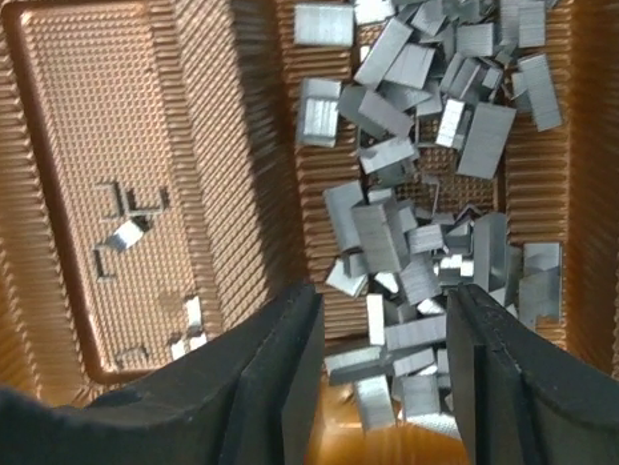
What's the approach distance from the fingertips to the brown tray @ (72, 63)?
1. 2.3 centimetres 2. 8.0 centimetres 3. 4.3 centimetres 4. 1.2 centimetres
2. 8.0 centimetres
Relative to my fingertips, how far to the side is the brown tray?
1. left: 10.4 centimetres 2. right: 10.4 centimetres
1. left: 10.4 centimetres
